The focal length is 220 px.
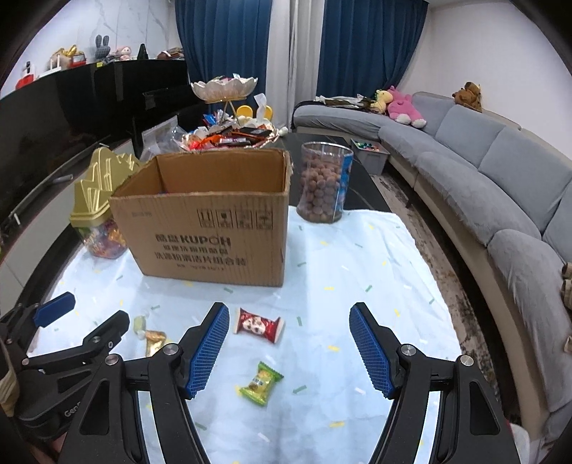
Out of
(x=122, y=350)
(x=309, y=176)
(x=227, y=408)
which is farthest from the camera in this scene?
(x=309, y=176)

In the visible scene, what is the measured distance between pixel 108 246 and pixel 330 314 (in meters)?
0.404

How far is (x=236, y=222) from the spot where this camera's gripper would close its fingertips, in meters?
0.130

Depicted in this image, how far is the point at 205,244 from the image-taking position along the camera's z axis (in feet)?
0.828

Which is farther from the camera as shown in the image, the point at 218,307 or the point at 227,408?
the point at 227,408

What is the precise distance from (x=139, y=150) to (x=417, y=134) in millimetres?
2255

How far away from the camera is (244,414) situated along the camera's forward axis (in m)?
0.178

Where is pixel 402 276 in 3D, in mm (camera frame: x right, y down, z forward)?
(188, 51, 330)

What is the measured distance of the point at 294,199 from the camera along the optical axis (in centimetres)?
49.4

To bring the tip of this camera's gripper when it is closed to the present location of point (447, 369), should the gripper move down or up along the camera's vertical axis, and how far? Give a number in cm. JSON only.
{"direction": "down", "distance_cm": 1.7}

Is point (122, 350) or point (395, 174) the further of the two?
point (395, 174)

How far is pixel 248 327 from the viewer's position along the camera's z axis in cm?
24.6

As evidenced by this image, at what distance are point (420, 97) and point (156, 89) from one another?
2.855 m

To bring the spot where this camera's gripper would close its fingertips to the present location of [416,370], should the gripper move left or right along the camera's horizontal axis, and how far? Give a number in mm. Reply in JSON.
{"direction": "right", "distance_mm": 46}

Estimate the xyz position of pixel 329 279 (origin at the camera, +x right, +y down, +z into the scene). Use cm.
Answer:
(5.9, 5.1, 32.4)

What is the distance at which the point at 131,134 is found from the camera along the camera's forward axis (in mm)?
1245

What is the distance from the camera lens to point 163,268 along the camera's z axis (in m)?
0.289

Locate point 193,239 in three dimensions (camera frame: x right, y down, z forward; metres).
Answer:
(-0.115, -0.007, 0.247)

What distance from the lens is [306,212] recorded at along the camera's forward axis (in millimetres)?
425

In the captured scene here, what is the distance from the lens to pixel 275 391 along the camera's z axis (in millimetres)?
202

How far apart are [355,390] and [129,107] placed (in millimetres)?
1984

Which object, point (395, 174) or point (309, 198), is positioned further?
point (395, 174)

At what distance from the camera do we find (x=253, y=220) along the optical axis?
0.226 metres

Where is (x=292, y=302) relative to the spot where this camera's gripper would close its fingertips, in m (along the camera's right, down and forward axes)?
(0.003, 0.041, 0.164)

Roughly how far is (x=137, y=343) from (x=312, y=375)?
0.749ft

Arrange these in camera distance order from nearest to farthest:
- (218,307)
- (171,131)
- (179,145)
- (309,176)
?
(218,307), (309,176), (179,145), (171,131)

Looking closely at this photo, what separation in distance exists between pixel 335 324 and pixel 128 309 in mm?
300
